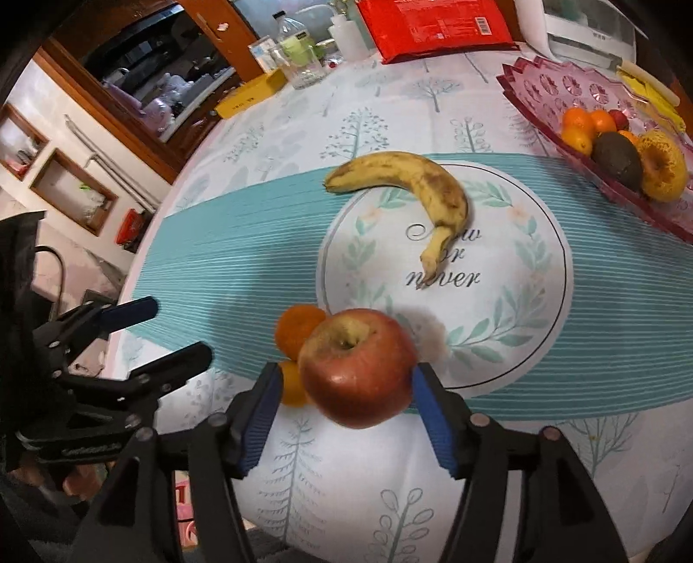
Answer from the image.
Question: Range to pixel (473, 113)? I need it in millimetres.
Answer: About 228mm from the camera.

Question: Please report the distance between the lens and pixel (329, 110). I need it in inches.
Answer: Estimated at 13.1in.

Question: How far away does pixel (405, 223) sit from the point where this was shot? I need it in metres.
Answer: It's roughly 0.205m from the lens.

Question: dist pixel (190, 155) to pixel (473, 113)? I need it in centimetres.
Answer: It comes to 148.3cm.

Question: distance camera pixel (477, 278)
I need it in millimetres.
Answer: It's 167mm away.

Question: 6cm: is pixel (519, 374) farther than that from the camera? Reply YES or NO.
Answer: YES

